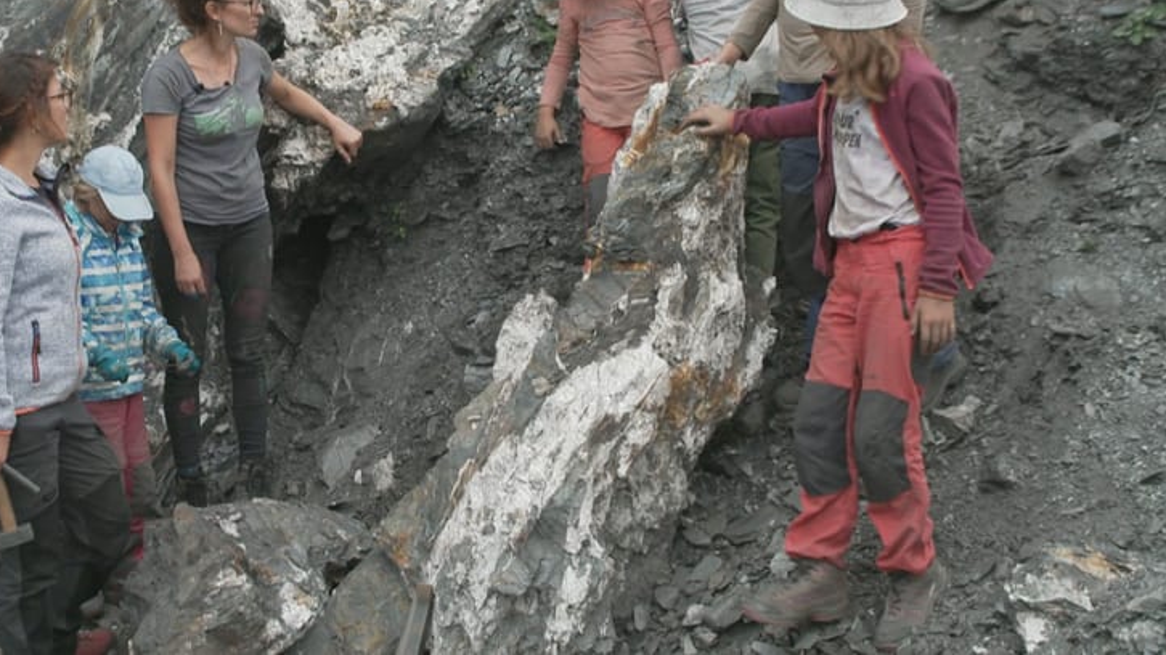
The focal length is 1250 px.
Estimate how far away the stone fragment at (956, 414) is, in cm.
484.4
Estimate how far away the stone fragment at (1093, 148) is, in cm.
557.4
